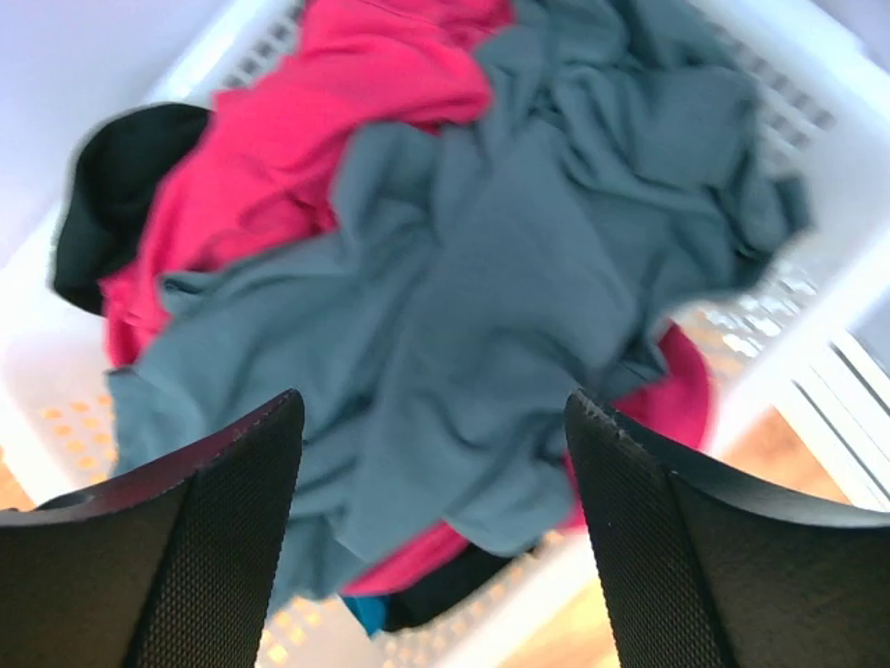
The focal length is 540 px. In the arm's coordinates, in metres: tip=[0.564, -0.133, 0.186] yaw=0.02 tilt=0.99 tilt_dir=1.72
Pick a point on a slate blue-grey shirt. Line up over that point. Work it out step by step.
Slate blue-grey shirt: at (529, 320)
Where the gripper would land: (457, 402)
Offset right in the picture ≈ 0.025 m
Offset up in the picture ≈ 0.029 m
Picture right, in the arm's axes = (cos(yaw), sin(yaw)) = (cos(0.02), sin(0.02)) = (1.000, 0.020)
Picture up, in the arm's axes = (-sin(yaw), cos(yaw)) = (-0.020, 1.000)
Move = offset right × picture right + offset up × picture up = 0.025 × (1.000, 0.020) + 0.029 × (-0.020, 1.000) = (0.024, 0.030) m
Target = tip + move = (0.564, -0.133) + (0.024, 0.030) = (0.588, -0.103) m
Length of the move = √(0.024² + 0.030²) = 0.038 m
Lined up already (within 0.02 m)? 0.038 ≥ 0.02, so no
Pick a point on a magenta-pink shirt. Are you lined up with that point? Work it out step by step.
Magenta-pink shirt: at (320, 112)
Where the gripper would land: (457, 402)
Offset right in the picture ≈ -0.053 m
Offset up in the picture ≈ 0.111 m
Picture right, in the arm's axes = (cos(yaw), sin(yaw)) = (cos(0.02), sin(0.02)) = (1.000, 0.020)
Picture up, in the arm's axes = (-sin(yaw), cos(yaw)) = (-0.020, 1.000)
Move = offset right × picture right + offset up × picture up = -0.053 × (1.000, 0.020) + 0.111 × (-0.020, 1.000) = (-0.055, 0.110) m
Target = tip + move = (0.564, -0.133) + (-0.055, 0.110) = (0.509, -0.023) m
Length of the move = √((-0.055)² + 0.110²) = 0.123 m
Lined up (within 0.02 m)? 0.123 ≥ 0.02, so no
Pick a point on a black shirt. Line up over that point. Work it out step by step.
Black shirt: at (125, 181)
Where the gripper would land: (457, 402)
Offset right in the picture ≈ -0.140 m
Offset up in the picture ≈ 0.092 m
Picture right, in the arm's axes = (cos(yaw), sin(yaw)) = (cos(0.02), sin(0.02)) = (1.000, 0.020)
Picture up, in the arm's axes = (-sin(yaw), cos(yaw)) = (-0.020, 1.000)
Move = offset right × picture right + offset up × picture up = -0.140 × (1.000, 0.020) + 0.092 × (-0.020, 1.000) = (-0.142, 0.089) m
Target = tip + move = (0.564, -0.133) + (-0.142, 0.089) = (0.422, -0.044) m
Length of the move = √((-0.142)² + 0.089²) = 0.168 m
Lined up already (within 0.02 m)? 0.168 ≥ 0.02, so no
